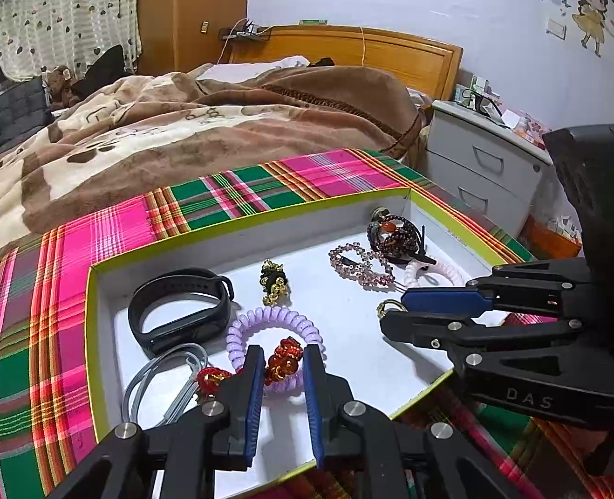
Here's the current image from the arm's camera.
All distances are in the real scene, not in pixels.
est. distance the spot at column 228, row 100 to the spot at column 316, row 123: 0.388 meters.
lens-to-spot at column 297, row 488 distance: 0.096 meters.
depth of the spot at column 151, row 395: 0.120 meters.
the spot at column 286, row 387 depth value: 0.130 meters.
